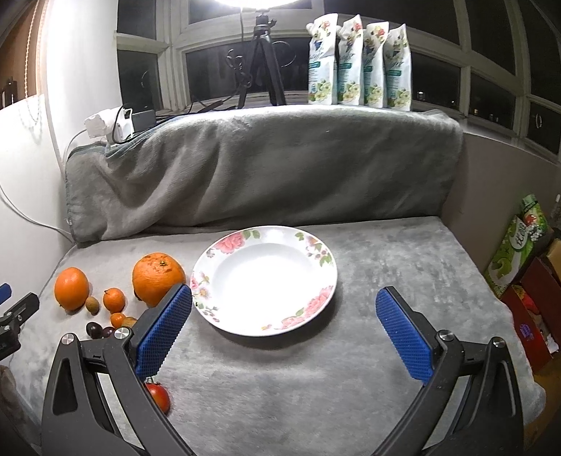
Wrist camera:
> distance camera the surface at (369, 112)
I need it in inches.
11.2 in
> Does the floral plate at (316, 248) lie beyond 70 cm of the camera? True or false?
false
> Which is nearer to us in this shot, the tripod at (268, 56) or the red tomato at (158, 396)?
the red tomato
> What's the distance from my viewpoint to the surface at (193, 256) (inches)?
13.2 in
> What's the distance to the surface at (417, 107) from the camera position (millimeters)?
879 mm
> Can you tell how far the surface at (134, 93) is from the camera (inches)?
27.2 in
